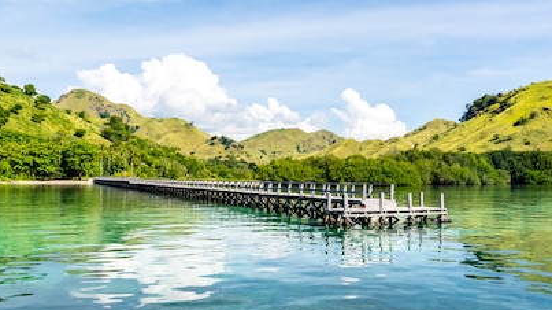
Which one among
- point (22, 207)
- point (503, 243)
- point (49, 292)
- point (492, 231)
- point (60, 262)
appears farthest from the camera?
point (22, 207)

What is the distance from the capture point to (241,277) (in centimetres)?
2914

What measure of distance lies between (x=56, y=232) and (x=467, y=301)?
35.2 m

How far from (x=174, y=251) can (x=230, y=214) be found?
110 ft

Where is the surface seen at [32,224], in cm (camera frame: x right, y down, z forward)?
(-2142, 605, 5601)

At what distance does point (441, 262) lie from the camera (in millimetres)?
33788

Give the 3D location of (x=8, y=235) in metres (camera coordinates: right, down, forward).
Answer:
(-19.68, 5.88, 47.11)

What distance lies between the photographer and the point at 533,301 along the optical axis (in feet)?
77.4

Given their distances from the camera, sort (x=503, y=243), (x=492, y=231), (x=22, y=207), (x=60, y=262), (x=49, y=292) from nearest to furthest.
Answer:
(x=49, y=292), (x=60, y=262), (x=503, y=243), (x=492, y=231), (x=22, y=207)

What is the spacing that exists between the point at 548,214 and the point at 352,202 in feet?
84.1

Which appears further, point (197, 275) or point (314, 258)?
point (314, 258)

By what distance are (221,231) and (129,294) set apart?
26.6 m

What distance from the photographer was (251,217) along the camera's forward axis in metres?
67.6

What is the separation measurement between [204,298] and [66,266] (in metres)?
10.9

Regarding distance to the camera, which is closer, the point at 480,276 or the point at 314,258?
the point at 480,276

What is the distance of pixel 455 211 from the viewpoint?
7714 centimetres

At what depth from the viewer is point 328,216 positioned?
187 ft

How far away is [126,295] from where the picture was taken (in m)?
25.0

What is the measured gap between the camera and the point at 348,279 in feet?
94.2

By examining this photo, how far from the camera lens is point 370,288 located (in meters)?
26.4

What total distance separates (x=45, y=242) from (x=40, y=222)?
15857 mm

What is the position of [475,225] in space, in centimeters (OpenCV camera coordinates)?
(1889, 668, 5737)

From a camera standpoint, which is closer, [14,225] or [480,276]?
[480,276]
